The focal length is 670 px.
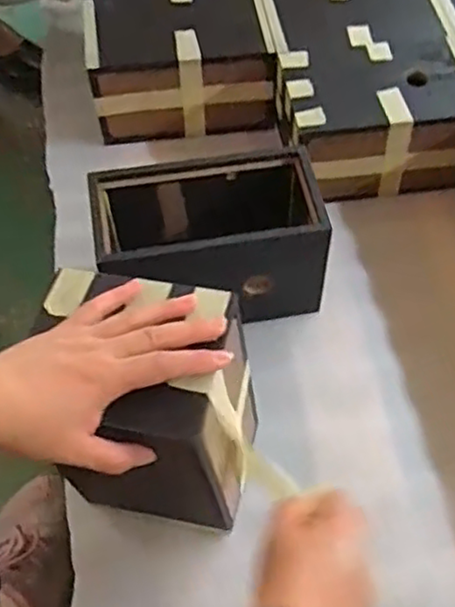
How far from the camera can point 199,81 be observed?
0.83 m

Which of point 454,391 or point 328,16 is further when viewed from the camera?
point 328,16

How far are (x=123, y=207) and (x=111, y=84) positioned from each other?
0.21 m

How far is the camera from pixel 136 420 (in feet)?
1.38

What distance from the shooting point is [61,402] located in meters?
0.41

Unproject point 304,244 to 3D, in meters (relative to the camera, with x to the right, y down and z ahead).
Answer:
(0.075, -0.055, 0.654)

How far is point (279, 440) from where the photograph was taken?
0.66 m

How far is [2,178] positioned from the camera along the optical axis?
1.06 metres

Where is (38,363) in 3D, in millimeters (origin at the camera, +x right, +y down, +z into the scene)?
(-114, 37, 416)

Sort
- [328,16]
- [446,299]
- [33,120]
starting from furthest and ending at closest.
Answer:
1. [33,120]
2. [328,16]
3. [446,299]

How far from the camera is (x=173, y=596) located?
56.1 cm

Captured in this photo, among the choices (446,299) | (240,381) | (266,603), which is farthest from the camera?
(446,299)

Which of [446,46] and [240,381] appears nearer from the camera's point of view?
[240,381]

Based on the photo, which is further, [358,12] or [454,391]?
[358,12]

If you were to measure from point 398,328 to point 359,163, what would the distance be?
0.19 meters

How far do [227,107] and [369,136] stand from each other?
0.20 m

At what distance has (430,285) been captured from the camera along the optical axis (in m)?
0.77

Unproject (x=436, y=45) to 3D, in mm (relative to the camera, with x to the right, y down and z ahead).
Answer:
(247, -301, 809)

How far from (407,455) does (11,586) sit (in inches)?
15.39

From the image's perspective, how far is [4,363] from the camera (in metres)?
0.42

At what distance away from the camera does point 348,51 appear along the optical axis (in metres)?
0.81

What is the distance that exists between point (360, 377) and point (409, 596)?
0.23m

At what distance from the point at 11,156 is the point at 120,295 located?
0.71m
